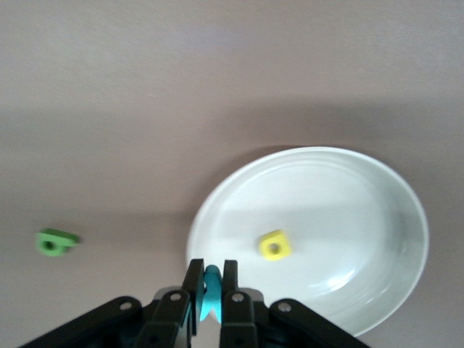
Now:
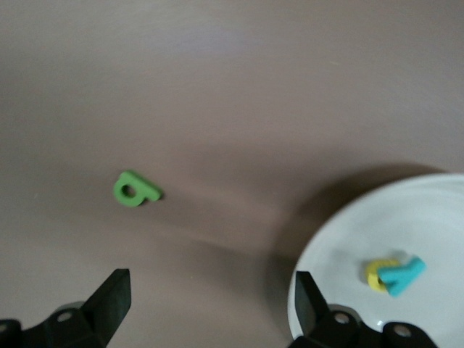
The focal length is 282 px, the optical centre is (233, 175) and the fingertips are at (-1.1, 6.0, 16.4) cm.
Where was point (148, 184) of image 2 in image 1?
[64, 236]
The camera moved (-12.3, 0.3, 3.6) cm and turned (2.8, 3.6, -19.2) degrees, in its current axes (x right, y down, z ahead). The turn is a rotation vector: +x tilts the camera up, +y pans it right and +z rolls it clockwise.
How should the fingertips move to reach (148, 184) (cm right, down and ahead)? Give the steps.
Same point in image 1: (64, 236)
Lens distortion: small
Corrected for the turn = (64, 236) rotated by (-2.8, -3.6, 19.2) degrees = (24, 188)
Shift in x = 24 - 148 = -124 px
Pixels from centre = 24 - 233 = -209 px
Depth = (focal length * move right - pixels from centre * move ahead) / shift = (282 * (-12.3) - (-209) * 3.6) / (-124) = (-3468.6 - (-752.4)) / (-124) = -2716.2 / (-124) = 21.9 cm
Right of the camera = (x - centre x) * depth / focal length = (148 - 233) * 21.9 / 282 = -6.6 cm
Down from the camera = (y - centre y) * depth / focal length = (184 - 175) * 21.9 / 282 = 0.7 cm
Offset = (right, down, depth) - fingertips = (-6.6, 0.7, 21.9) - (-1.1, 6.0, 16.4) = (-5.5, -5.3, 5.5) cm
If I closed now, would that point be between the fingertips? no
